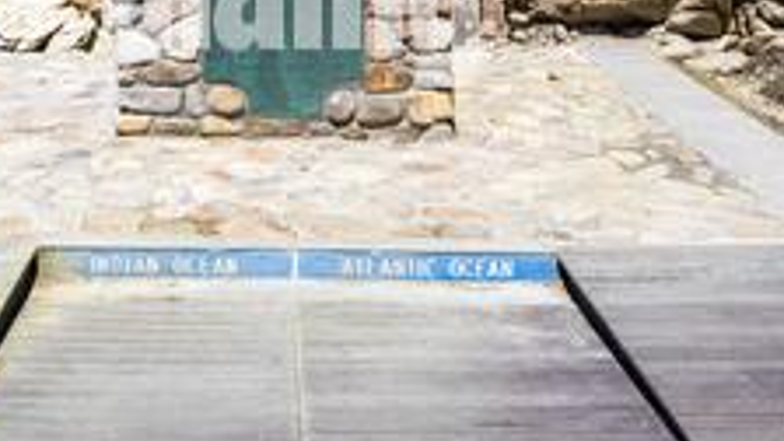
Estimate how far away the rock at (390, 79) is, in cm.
827.3
